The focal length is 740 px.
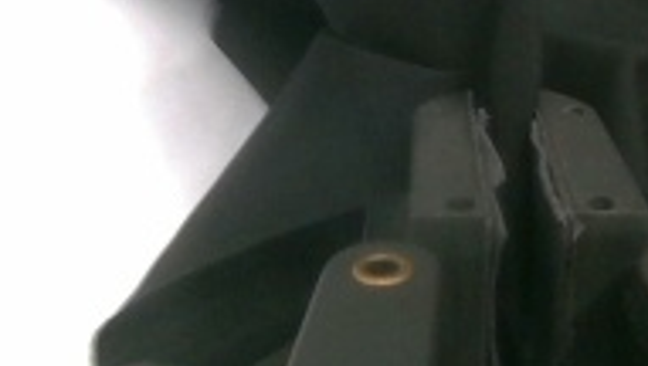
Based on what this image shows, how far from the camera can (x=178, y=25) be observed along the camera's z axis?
0.150 metres

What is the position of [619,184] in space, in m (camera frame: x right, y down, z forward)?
(0.032, 0.000, 0.078)

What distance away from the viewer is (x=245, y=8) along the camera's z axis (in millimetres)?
143

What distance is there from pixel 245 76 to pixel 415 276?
8.6cm

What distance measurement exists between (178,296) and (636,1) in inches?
4.95

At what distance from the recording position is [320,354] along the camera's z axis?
0.063m

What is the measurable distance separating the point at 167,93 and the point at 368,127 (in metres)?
0.050

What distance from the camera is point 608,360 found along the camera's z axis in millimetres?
77

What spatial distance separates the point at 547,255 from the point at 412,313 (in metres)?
0.021

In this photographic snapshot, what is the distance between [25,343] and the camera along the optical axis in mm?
130

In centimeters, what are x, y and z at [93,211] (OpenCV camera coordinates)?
(-4.1, 0.5, 14.1)

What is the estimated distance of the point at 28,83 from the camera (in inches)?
5.70

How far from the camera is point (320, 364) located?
0.062 m

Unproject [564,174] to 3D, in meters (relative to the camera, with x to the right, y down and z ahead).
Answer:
(0.027, -0.001, 0.082)

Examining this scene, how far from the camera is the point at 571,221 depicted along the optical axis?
74 millimetres

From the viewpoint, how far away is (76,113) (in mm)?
145
